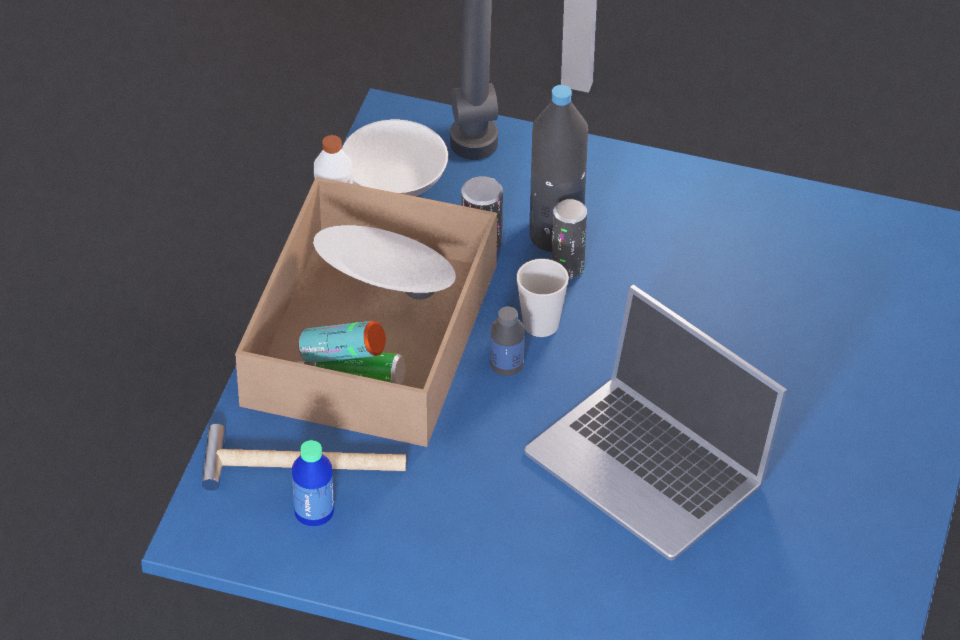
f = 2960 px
camera depth of the can at <342, 341> - 14.6 feet
the bottle at <312, 486> camera range - 14.2 feet
sensor-to-spot at <391, 249> distance - 15.4 feet
the spot at <444, 93> range from camera - 19.6 feet
distance the can at <342, 341> to the bottle at <312, 486> - 0.8 feet
